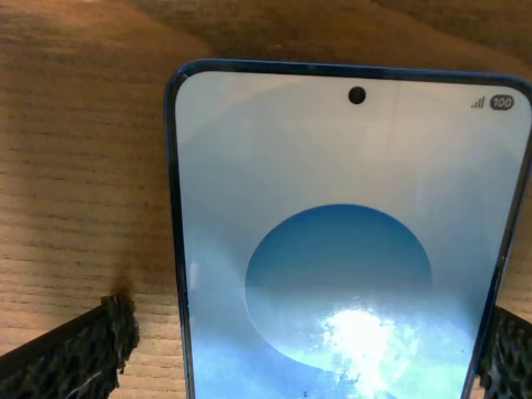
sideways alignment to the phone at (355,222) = 1.2 cm to the right
